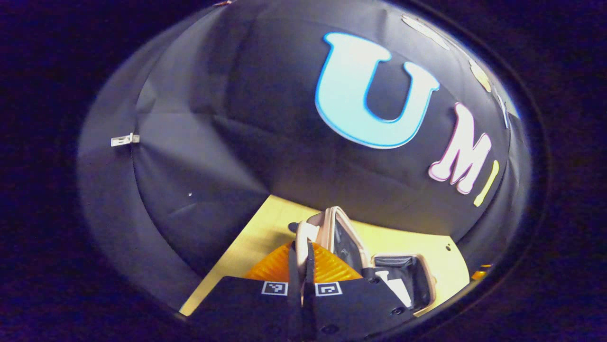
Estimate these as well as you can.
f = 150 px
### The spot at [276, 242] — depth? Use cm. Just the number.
39.3

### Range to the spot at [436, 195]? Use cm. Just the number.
40.0

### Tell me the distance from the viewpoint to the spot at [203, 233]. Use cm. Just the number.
41.9

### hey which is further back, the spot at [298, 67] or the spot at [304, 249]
spot at [298, 67]

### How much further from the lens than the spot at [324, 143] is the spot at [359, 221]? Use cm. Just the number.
20.1

